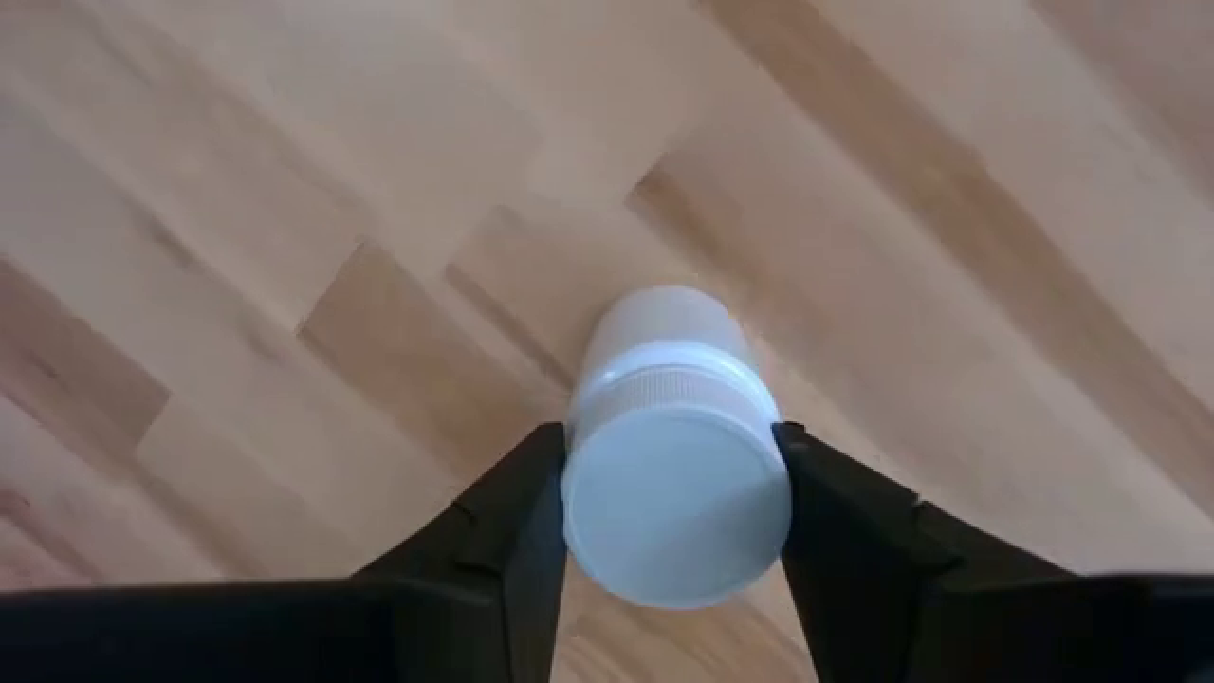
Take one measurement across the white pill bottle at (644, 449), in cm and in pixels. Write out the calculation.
Actual size ≈ 3.0 cm
Opposite edges: (568, 453), (774, 443)
Apparent size = sqrt((774 - 568)^2 + (453 - 443)^2) = 206 px
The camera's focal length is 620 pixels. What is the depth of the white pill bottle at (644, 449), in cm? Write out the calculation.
Depth = focal length * actual size / apparent size = 620 * 3.0 / 206 = 9.0 cm
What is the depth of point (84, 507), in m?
0.20
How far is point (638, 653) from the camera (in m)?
0.19
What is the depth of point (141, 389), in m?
0.19
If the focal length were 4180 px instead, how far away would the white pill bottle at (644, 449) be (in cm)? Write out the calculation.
Depth = focal length * actual size / apparent size = 4180 * 3.0 / 206 = 60.9 cm
